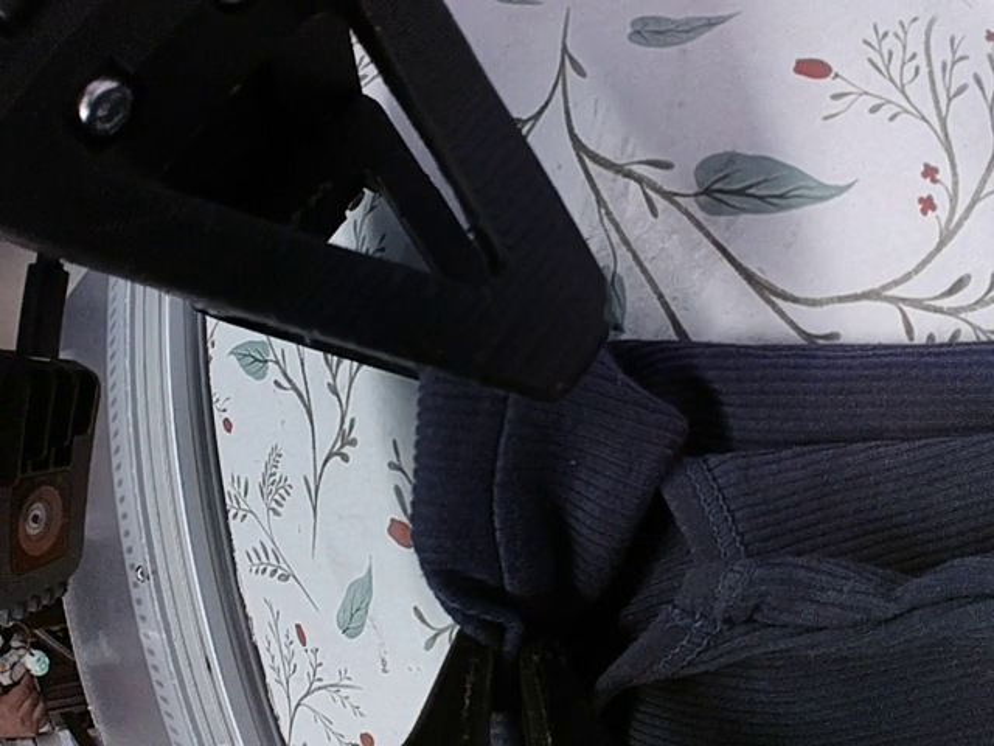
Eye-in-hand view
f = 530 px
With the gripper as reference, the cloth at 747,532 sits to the right.
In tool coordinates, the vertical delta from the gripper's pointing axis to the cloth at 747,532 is 3.1 cm up.
